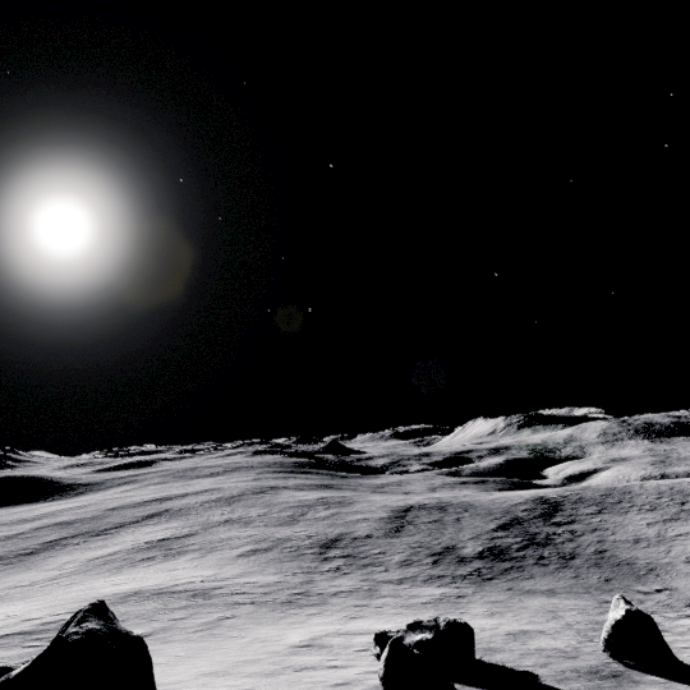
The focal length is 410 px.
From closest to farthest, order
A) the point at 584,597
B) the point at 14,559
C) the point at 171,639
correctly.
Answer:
the point at 171,639 < the point at 584,597 < the point at 14,559

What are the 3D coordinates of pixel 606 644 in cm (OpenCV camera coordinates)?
(970, 1119, 1504)

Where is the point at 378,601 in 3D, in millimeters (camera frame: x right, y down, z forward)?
(2130, 16099, 25431)

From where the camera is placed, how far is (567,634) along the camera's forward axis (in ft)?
64.5

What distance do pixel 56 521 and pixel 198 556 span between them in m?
50.8

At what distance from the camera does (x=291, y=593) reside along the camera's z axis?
26378 mm

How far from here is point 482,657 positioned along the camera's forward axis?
15462 mm

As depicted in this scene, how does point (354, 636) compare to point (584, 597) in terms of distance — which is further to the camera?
point (584, 597)

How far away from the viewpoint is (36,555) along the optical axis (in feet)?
173

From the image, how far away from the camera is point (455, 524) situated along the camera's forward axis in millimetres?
47048

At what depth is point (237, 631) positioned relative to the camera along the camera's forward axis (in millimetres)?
18993

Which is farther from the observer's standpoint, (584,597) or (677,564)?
(677,564)

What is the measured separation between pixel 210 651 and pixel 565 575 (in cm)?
2766

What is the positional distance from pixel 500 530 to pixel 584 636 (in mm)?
25781

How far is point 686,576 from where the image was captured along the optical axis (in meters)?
29.9

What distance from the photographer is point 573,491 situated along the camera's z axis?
199 feet

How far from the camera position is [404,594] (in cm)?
2716

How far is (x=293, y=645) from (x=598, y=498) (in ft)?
173

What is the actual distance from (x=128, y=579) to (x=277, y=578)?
13.0 metres

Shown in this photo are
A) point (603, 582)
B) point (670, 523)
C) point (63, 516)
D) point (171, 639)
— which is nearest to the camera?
point (171, 639)

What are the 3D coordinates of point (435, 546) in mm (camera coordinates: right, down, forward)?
(8795, 19786, 39653)

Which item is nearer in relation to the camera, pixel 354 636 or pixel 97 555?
pixel 354 636

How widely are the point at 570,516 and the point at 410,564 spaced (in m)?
24.1
